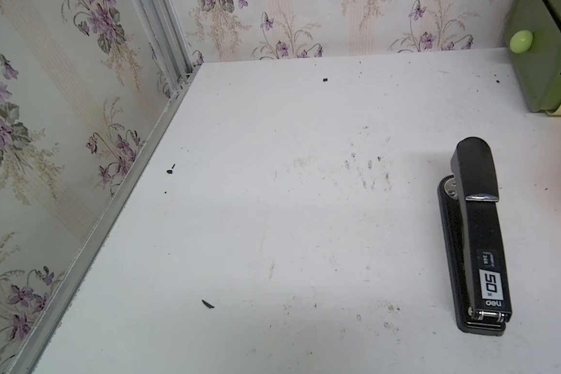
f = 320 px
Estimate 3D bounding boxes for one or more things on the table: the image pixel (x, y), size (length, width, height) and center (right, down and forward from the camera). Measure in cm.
- black stapler: [468, 198], [13.9, 3.0, 6.0], [15.4, 3.5, 25.3] cm

